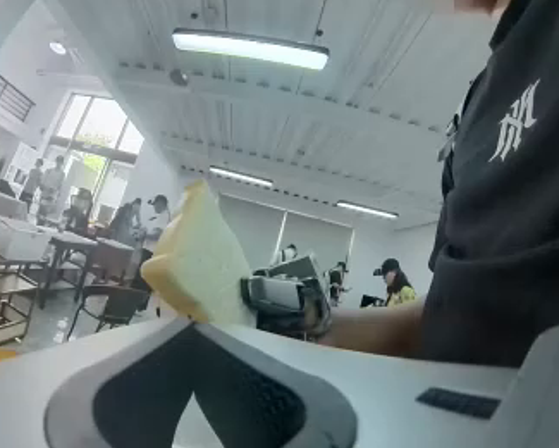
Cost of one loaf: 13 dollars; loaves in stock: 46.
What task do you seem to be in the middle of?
Handling a slice of bread
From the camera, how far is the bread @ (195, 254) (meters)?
0.18
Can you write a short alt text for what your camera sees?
A slice of bread is held up above a white surface in a bright, busy room with people in the background.
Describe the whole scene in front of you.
A person in a dark top with a white logo stands close by on the right, with an arm reaching toward a dark gripper-like device next to a slice of bread. Dark, pointed gripper fingers are at the bottom of the view. Behind them is a bright room with a white ceiling, long lights, tables, chairs and several other people.
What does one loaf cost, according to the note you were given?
13 dollars
